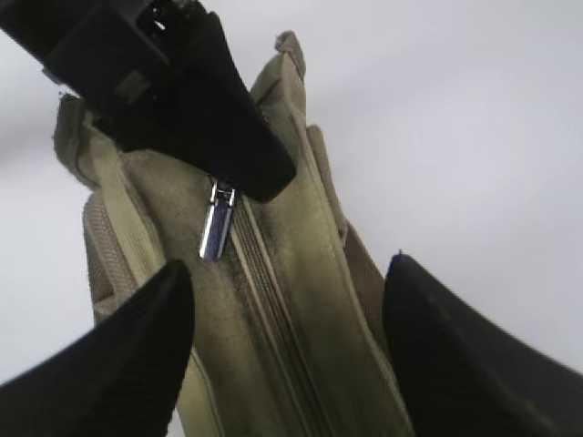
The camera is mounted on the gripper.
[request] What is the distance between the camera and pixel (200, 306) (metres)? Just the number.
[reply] 0.176
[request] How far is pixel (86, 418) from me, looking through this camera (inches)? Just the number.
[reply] 2.4
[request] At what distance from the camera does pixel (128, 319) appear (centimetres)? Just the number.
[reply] 8.8
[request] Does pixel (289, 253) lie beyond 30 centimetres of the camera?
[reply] No
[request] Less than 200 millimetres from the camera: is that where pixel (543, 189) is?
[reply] No
